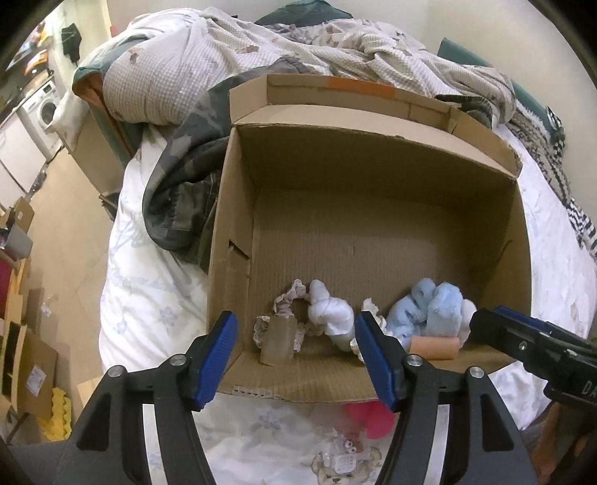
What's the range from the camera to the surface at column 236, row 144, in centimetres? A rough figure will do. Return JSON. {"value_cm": 15}
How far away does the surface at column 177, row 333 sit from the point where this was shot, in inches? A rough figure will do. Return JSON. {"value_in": 8}
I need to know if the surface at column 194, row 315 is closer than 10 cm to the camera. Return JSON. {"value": false}
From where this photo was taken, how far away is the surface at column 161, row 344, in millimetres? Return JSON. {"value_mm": 202}
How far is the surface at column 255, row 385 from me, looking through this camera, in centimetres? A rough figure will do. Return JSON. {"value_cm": 13}
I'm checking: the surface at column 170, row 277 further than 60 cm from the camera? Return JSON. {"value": false}
